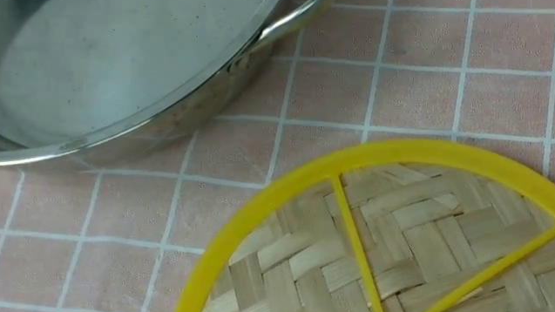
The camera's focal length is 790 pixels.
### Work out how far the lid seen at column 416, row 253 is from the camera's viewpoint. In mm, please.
362 mm

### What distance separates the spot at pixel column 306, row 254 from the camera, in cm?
38.3 cm

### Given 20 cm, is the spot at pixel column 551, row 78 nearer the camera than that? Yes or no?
No

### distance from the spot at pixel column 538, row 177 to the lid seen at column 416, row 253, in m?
0.071 m

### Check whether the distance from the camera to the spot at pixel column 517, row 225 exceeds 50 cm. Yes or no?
No

